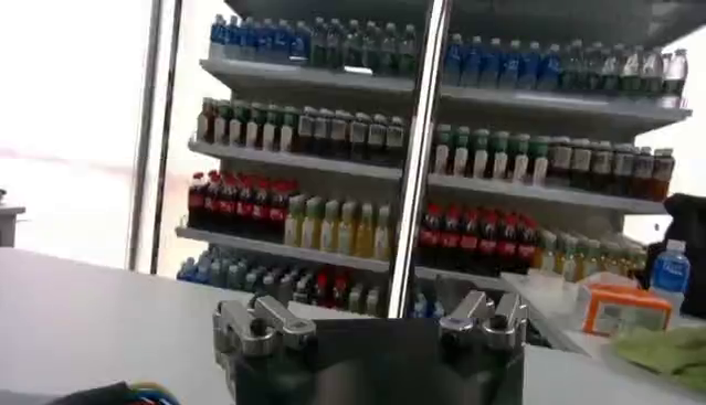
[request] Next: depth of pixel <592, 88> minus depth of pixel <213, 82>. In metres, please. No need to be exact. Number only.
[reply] -0.7
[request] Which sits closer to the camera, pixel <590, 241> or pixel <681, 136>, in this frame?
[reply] pixel <590, 241>
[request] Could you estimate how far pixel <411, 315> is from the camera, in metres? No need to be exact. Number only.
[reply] 1.3
